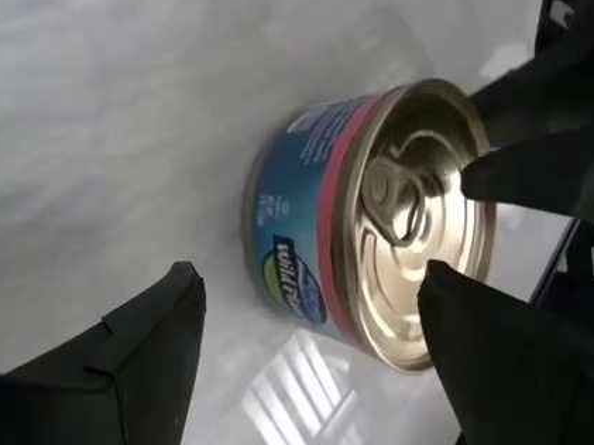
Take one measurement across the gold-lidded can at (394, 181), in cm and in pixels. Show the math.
True size ≈ 8.4 cm
Opposite edges: (304, 322), (456, 87)
Size in the image = √((456 - 304)² + (322 - 87)²) = 280 px
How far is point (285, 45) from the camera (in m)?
0.15
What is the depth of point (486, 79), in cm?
25.7
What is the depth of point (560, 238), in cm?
38.3
